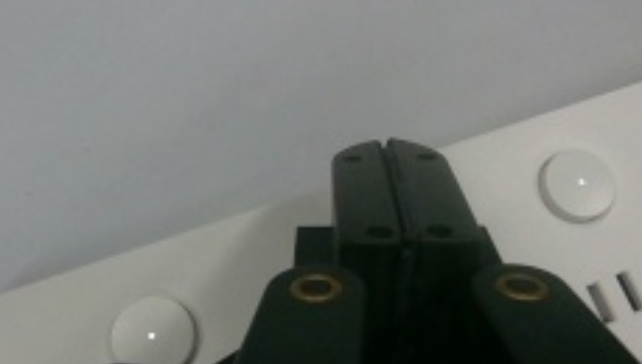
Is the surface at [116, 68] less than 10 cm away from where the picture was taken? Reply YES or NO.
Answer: NO
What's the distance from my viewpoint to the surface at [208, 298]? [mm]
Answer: 110 mm
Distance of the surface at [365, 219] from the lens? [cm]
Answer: 8.7 cm
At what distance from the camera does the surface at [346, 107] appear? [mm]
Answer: 161 mm
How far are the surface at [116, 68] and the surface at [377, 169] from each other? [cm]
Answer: 9.3 cm
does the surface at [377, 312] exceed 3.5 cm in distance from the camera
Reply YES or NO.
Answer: YES
